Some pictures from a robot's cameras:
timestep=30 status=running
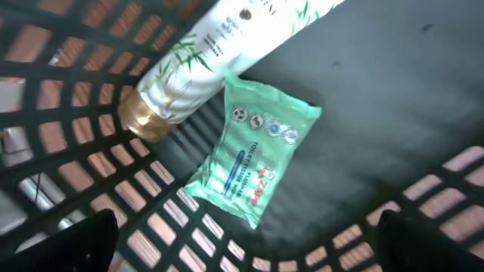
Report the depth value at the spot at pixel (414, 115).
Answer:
Roughly 20.6 centimeters.
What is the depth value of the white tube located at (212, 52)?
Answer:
Roughly 18.5 centimeters.
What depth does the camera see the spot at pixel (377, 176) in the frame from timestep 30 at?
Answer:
Roughly 22.1 centimeters.
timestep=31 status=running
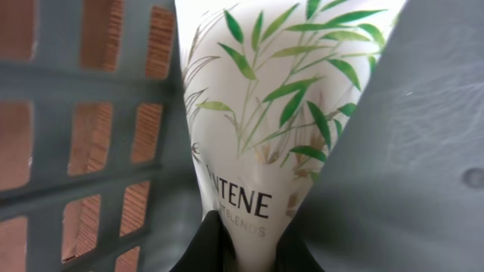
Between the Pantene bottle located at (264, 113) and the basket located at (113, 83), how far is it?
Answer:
Roughly 5.4 centimeters.
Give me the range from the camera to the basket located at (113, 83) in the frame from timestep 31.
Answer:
Roughly 8.4 centimeters.
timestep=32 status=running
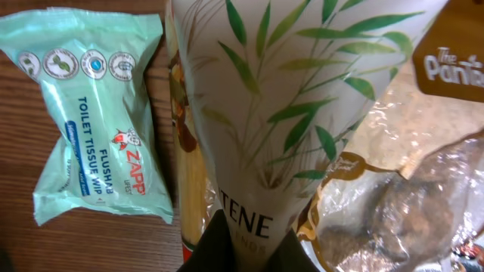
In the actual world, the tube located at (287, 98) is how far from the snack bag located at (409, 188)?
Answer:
Roughly 12.7 centimeters.
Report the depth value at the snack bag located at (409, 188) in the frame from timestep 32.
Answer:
Roughly 14.4 centimeters.
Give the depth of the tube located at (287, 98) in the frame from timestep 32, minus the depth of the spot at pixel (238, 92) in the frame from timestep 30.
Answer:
-13.8 centimeters.
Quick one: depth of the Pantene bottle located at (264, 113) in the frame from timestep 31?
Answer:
Roughly 6.9 centimeters.
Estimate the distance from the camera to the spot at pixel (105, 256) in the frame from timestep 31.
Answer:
Roughly 11.1 centimeters.
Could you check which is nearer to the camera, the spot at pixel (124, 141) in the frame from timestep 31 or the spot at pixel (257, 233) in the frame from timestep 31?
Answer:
The spot at pixel (257, 233) in the frame from timestep 31.
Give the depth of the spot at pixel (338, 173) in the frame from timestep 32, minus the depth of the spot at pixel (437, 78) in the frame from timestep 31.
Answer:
7.1 centimeters.
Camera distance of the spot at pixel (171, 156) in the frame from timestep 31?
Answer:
Roughly 12.4 centimeters.
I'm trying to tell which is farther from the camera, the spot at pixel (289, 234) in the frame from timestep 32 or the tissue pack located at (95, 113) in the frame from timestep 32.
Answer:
The tissue pack located at (95, 113) in the frame from timestep 32.
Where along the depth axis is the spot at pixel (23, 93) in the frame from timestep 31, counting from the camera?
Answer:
Roughly 6.4 centimeters.
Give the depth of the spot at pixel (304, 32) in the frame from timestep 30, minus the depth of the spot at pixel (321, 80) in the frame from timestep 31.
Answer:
13.9 centimeters.
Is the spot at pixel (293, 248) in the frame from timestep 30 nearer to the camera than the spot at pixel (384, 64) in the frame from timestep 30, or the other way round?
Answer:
The spot at pixel (384, 64) in the frame from timestep 30.
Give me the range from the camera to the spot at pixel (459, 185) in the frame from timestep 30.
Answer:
Roughly 17.0 centimeters.
